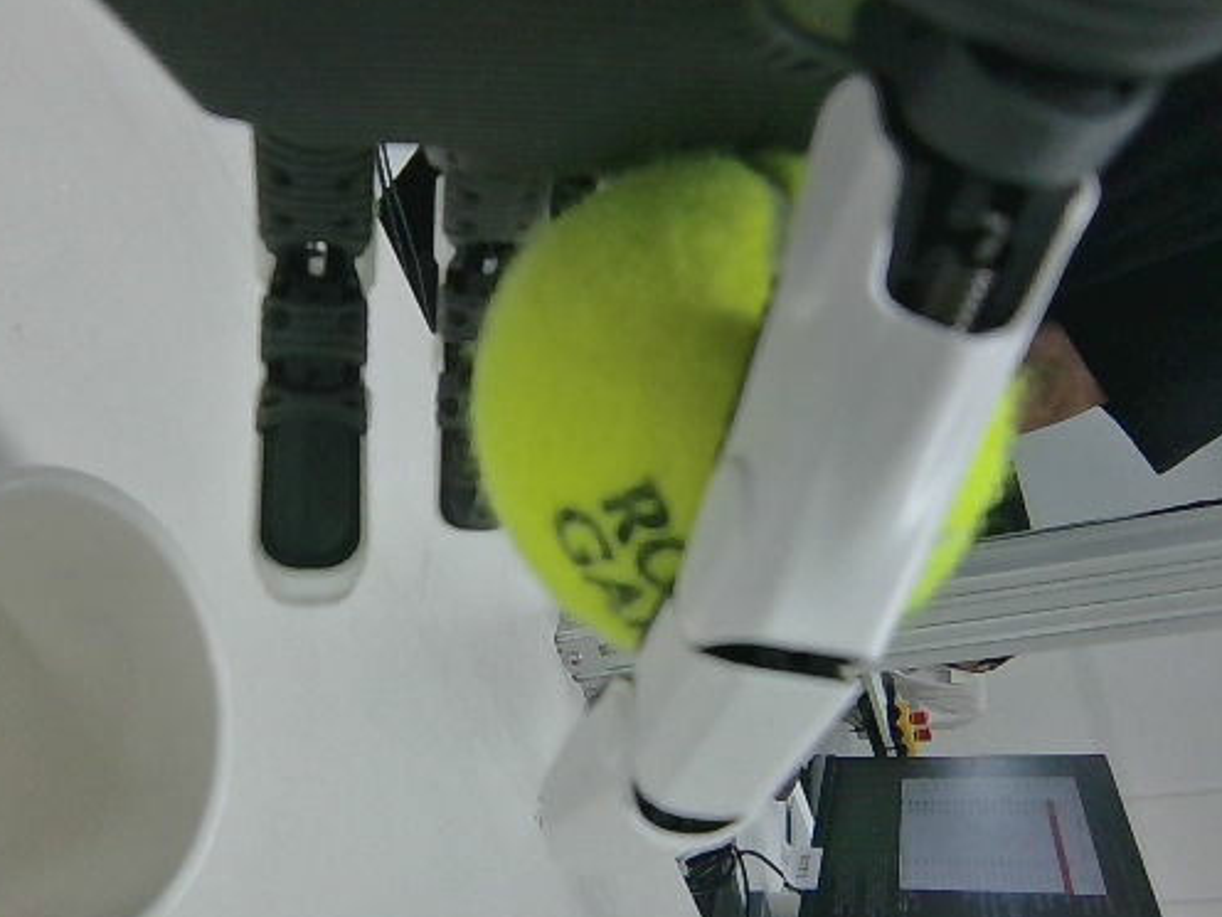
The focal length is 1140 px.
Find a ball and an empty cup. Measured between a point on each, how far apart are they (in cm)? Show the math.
Ball: at (666, 437), depth ≈ 10.1 cm
Empty cup: at (38, 721), depth ≈ 26.8 cm
Gap in the image plane ≈ 14.2 cm
Depth gap = 26.8 - 10.1 = 16.7 cm
Straight-line distance = √(gap in the image plane² + depth gap²) = √(14.2² + 16.7²) = 21.9 cm
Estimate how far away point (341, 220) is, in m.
0.136
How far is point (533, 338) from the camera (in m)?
0.105
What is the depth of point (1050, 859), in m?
1.013
